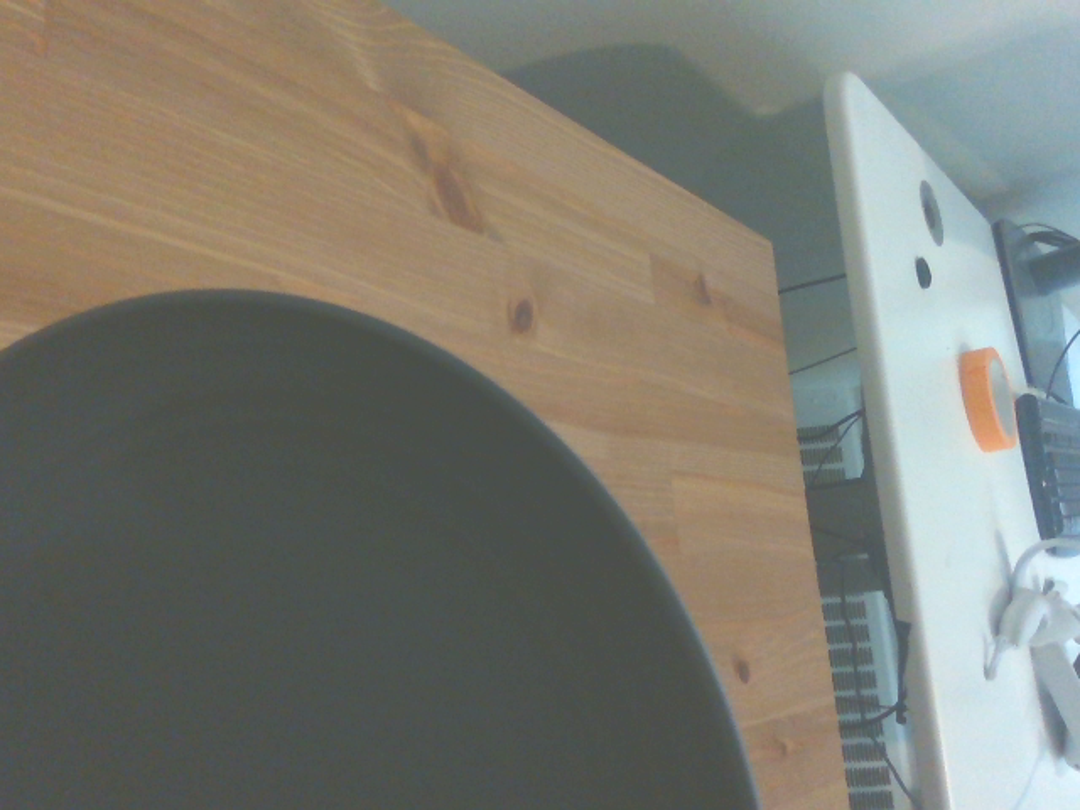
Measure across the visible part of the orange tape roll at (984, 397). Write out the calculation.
Physical size ≈ 8.7 cm
Opposite edges: (977, 350), (1001, 449)
Size in pixels = √((1001 − 977)² + (449 − 350)²) = 102 px
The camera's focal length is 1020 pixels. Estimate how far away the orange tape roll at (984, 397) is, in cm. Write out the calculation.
Depth = focal length × physical size ÷ size in pixels = 1020 × 8.7 ÷ 102 = 87.0 cm
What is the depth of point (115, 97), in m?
0.309
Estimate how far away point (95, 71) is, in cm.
30.5
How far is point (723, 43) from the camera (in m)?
0.824
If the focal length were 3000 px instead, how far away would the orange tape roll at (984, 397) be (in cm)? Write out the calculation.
Depth = focal length × physical size ÷ size in pixels = 3000 × 8.7 ÷ 102 = 255.9 cm
